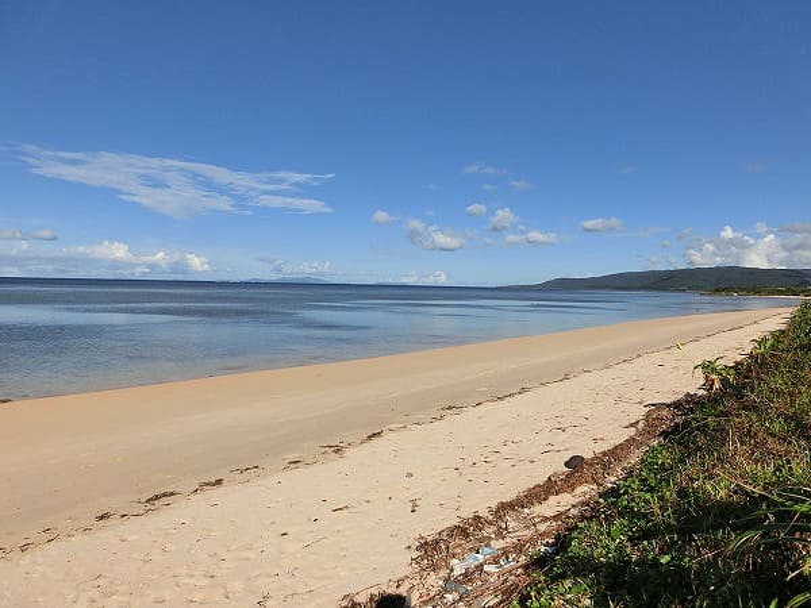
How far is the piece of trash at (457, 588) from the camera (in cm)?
379.6
